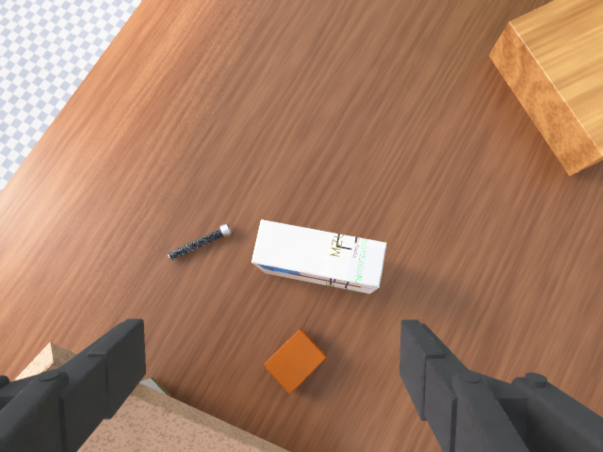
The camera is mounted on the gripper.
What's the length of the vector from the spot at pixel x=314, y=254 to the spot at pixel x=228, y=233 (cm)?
7.7cm.
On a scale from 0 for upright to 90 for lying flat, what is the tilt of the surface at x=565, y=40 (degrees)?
90°.
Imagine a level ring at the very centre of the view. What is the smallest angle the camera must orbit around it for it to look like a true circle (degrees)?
13°.
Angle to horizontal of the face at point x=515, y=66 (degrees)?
90°.
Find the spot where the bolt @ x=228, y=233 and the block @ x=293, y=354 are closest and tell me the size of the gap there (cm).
7.6cm.
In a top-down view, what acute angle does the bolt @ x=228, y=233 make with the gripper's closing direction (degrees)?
25°.
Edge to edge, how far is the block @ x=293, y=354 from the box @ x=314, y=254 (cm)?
3.0cm.
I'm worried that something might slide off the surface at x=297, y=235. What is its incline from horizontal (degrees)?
0°.
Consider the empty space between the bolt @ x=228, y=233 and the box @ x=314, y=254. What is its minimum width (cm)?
2.7cm.
